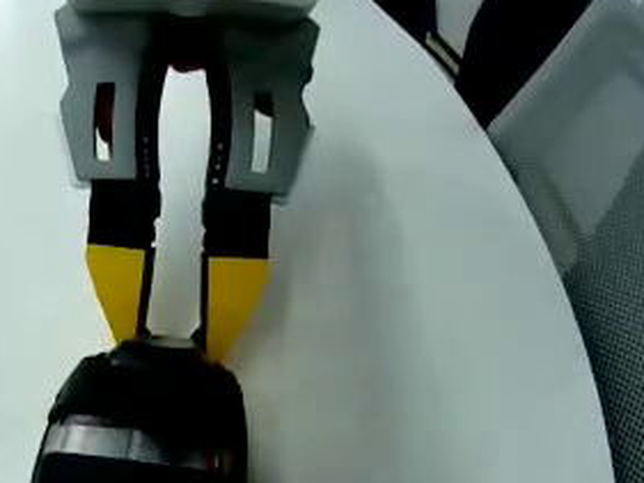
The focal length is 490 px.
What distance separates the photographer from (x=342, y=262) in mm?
244

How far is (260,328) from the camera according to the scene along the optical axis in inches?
8.01

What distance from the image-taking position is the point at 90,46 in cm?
14.4

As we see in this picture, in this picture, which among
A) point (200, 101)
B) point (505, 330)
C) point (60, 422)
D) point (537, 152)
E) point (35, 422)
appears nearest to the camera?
point (60, 422)

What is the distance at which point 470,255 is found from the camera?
0.905 feet

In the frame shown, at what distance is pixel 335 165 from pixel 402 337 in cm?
12.2

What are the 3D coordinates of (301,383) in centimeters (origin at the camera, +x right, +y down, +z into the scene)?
(-0.7, 5.6, 19.0)

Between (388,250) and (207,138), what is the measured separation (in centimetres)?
12.9

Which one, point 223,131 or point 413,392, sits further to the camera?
point 413,392

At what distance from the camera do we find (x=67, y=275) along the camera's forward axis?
0.651ft

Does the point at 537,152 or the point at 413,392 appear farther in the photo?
the point at 537,152

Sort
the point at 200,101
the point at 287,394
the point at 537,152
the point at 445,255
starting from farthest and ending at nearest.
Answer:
the point at 537,152 → the point at 200,101 → the point at 445,255 → the point at 287,394

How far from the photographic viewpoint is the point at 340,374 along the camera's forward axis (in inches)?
7.79

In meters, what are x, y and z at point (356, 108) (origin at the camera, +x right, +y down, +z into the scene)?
(0.031, -0.101, 0.363)

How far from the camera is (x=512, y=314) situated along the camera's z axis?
253 millimetres

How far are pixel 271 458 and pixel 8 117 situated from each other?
285 millimetres

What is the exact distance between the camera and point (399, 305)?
0.233 m

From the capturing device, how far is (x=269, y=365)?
0.192 m

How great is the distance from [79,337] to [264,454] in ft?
0.296

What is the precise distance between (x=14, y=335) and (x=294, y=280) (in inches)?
5.06

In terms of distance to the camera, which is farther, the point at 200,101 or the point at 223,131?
the point at 200,101

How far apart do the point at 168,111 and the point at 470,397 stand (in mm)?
250

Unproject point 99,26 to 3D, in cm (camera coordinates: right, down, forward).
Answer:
(-6.6, -7.8, 14.3)
